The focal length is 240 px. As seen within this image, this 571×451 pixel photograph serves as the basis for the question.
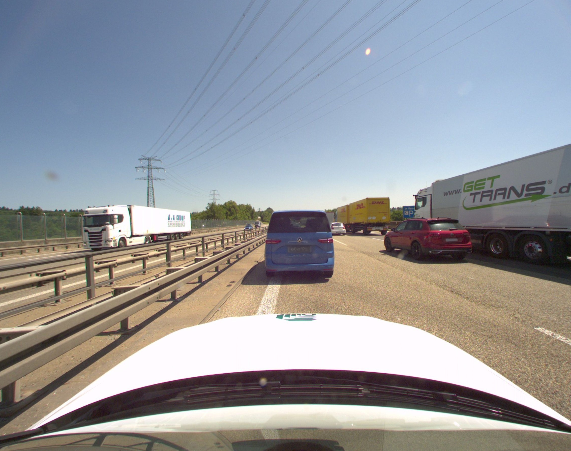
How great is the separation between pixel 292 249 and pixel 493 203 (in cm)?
869

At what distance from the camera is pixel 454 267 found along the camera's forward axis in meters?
7.63

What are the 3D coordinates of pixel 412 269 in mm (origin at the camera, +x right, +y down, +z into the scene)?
(3914, 1337, 7402)

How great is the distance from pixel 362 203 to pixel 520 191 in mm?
19350

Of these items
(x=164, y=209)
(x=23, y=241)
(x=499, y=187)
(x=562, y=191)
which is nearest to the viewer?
(x=562, y=191)

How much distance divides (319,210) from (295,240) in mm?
1245

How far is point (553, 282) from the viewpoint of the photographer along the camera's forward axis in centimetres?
562

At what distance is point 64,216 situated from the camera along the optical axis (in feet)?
86.2

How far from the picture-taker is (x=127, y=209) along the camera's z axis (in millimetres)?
23405

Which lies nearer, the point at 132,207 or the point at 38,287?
the point at 38,287

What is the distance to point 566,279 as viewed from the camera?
19.1ft

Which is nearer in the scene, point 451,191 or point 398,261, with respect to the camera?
point 398,261

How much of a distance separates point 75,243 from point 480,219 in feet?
111

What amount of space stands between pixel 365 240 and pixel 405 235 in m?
9.10

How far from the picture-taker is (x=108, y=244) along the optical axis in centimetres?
2240

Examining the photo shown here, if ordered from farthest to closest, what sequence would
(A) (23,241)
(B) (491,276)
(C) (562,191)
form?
(A) (23,241) → (C) (562,191) → (B) (491,276)

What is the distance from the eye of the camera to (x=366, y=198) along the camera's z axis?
84.9 ft

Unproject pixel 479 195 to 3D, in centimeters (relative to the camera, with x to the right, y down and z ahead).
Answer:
(825, -125, 1009)

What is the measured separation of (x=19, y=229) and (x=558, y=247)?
35.2 meters

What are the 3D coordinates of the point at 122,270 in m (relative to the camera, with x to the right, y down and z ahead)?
(-5.98, 1.62, 9.22)

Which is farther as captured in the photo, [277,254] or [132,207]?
[132,207]

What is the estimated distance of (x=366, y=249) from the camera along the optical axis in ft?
42.1

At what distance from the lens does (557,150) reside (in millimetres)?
7044
